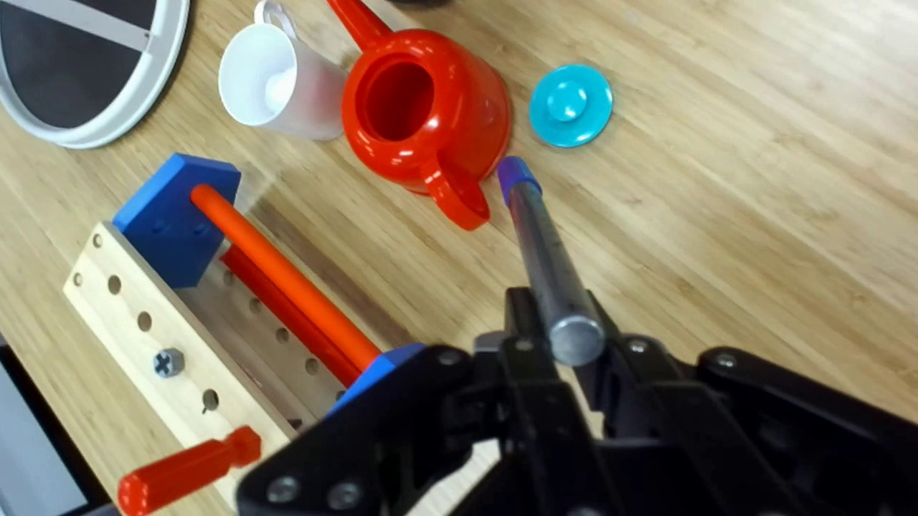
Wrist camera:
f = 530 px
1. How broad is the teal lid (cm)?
5.8 cm
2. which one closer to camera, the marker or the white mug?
the marker
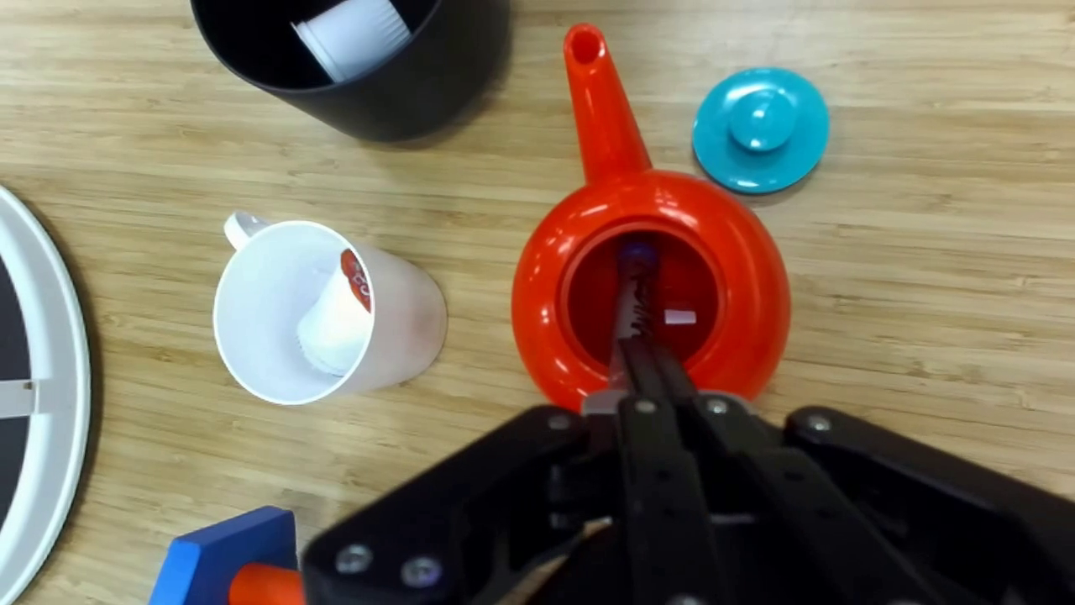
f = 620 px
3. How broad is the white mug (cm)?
6.8 cm
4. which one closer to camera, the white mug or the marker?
the marker
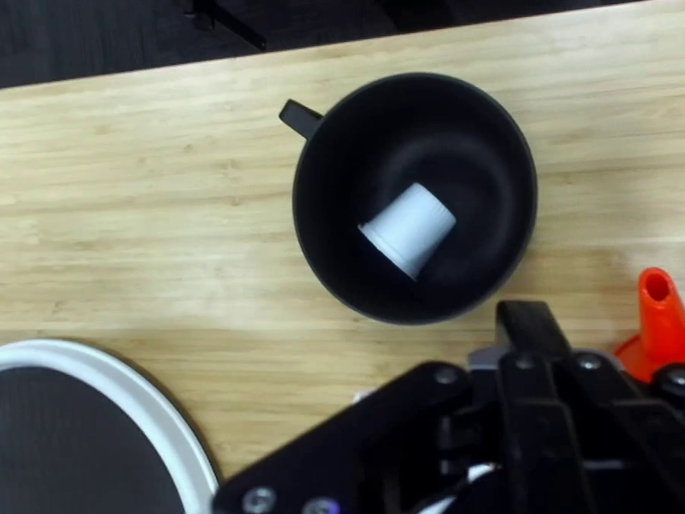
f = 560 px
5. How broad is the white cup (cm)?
4.7 cm
